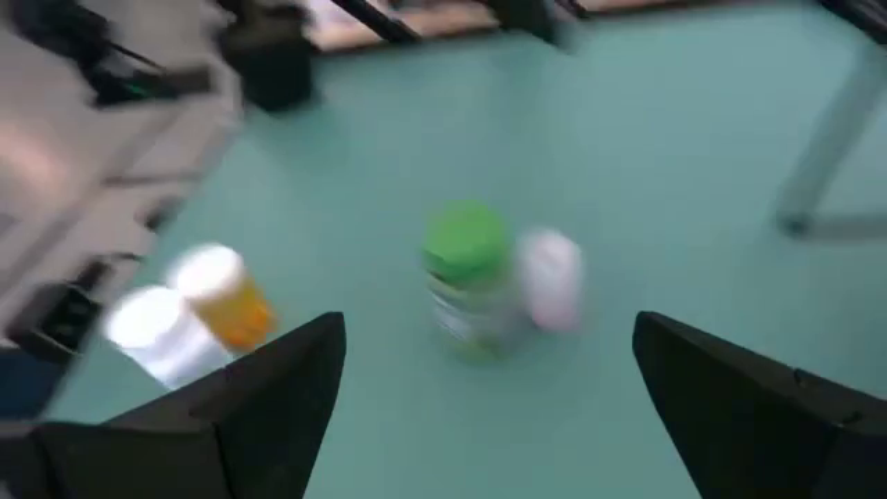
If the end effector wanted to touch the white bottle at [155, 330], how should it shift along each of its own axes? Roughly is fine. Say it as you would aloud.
left: seventeen centimetres; down: seven centimetres; forward: twelve centimetres
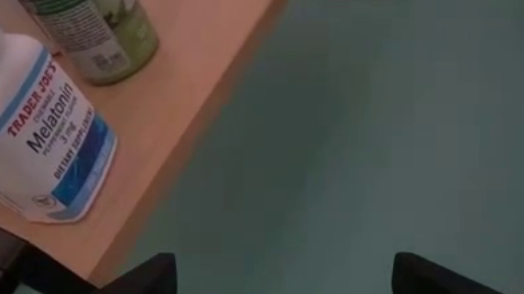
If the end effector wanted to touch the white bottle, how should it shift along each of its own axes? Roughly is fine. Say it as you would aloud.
left: nine centimetres; up: three centimetres; forward: five centimetres
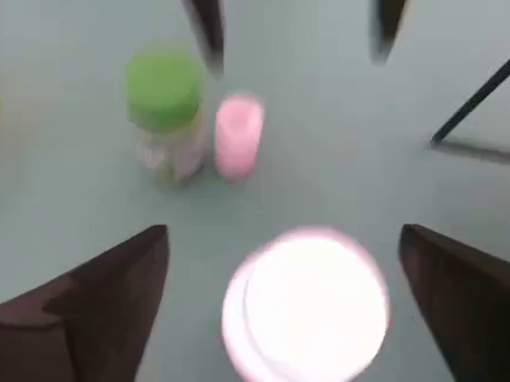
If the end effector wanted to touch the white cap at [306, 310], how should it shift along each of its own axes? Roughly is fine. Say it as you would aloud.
right: one centimetre; down: four centimetres; forward: one centimetre
